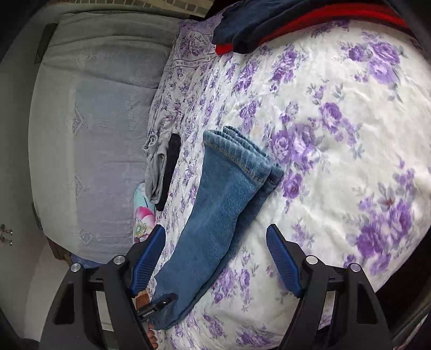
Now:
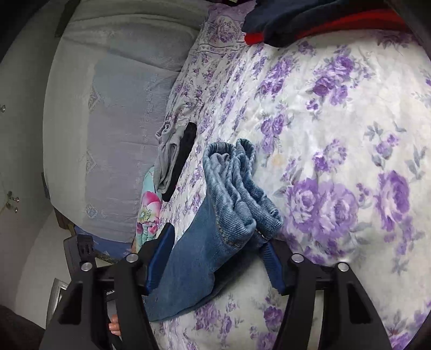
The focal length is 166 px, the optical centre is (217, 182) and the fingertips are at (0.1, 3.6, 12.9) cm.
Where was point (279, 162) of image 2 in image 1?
[258, 131]
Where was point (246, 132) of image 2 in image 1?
[229, 122]
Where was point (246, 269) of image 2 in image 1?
[255, 217]
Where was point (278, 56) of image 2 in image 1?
[246, 61]
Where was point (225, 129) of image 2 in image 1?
[209, 128]
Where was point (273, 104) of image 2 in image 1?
[246, 96]
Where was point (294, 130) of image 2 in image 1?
[264, 107]
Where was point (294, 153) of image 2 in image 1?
[267, 121]
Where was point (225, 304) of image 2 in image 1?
[240, 260]
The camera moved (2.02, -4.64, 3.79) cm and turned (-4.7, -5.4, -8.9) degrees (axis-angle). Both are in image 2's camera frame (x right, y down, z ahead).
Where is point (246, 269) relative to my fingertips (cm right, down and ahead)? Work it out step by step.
Match in image 1: (255, 217)
Lens distortion: too large to triangulate
Depth: about 11.9 cm
Right of the camera: about 2.4 cm
Down from the camera: about 7.0 cm
From the fingertips = (right, down, depth) - fingertips = (2.4, 7.0, 11.9) - (0.1, 3.6, 12.9) = (2.3, 3.4, -1.0) cm
Would the fingertips close on that exact spot? no
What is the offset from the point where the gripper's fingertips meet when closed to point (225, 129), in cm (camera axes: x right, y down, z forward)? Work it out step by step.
Match in image 1: (209, 128)
Lens distortion: too large to triangulate
Depth: about 26.6 cm
Right of the camera: about 1.3 cm
Down from the camera: about -8.8 cm
From the fingertips = (right, down, depth) - fingertips = (1.3, -8.8, 26.6) - (0.1, 3.6, 12.9) = (1.2, -12.4, 13.7) cm
Would the fingertips close on that exact spot? no
